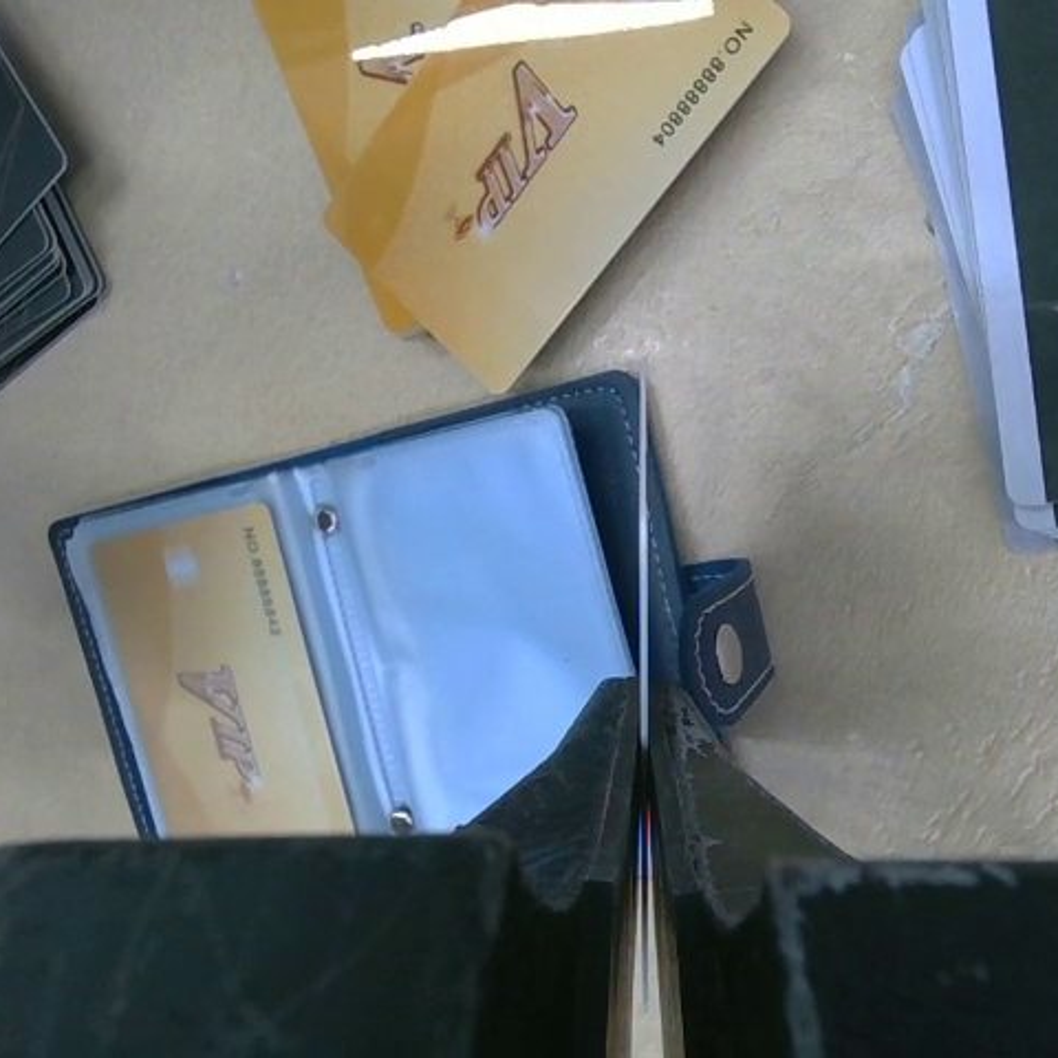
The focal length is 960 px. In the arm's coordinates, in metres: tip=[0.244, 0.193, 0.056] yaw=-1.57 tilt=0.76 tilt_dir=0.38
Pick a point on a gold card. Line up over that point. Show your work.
Gold card: at (234, 750)
Going straight down, the gripper lands at: (707, 662)
Error right in the image ~ -0.115 m
Error up in the image ~ -0.031 m
Image right, in the arm's axes = (cos(yaw), sin(yaw)) = (cos(-1.57), sin(-1.57)) = (0.001, -1.000)
Image up, in the arm's axes = (-sin(yaw), cos(yaw)) = (1.000, 0.001)
Move = error right * image right + error up * image up = -0.115 * (0.001, -1.000) + (-0.031) * (1.000, 0.001) = (-0.031, 0.115) m
Goal = tip + move = (0.244, 0.193) + (-0.031, 0.115) = (0.213, 0.308) m
Distance to move = sqrt((-0.031)**2 + 0.115**2) = 0.119 m
Lined up to begin with (within 0.02 m)? 0.119 >= 0.02, so no
